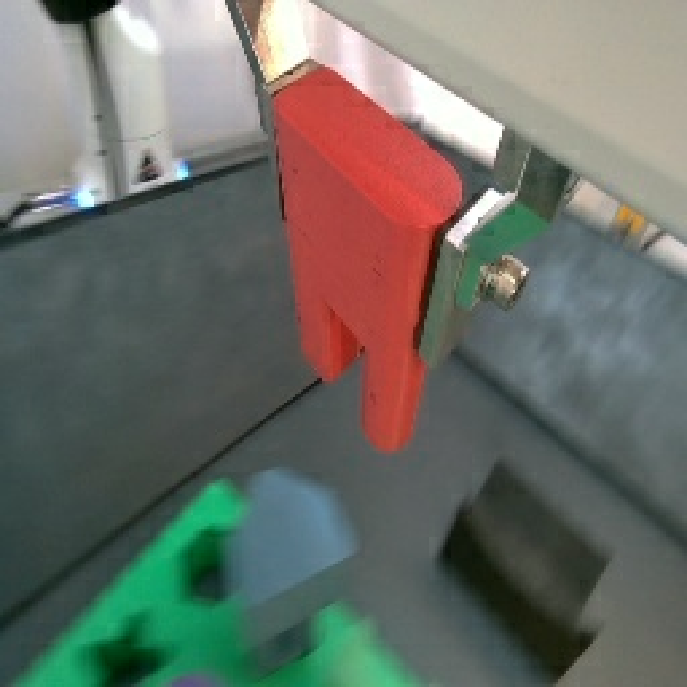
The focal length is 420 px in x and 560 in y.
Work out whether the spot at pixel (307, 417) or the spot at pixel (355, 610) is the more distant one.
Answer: The spot at pixel (307, 417)
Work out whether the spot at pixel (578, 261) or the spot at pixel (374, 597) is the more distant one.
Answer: The spot at pixel (578, 261)
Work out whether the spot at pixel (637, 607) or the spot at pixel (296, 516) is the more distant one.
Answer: The spot at pixel (637, 607)
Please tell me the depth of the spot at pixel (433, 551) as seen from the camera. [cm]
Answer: 41.5 cm
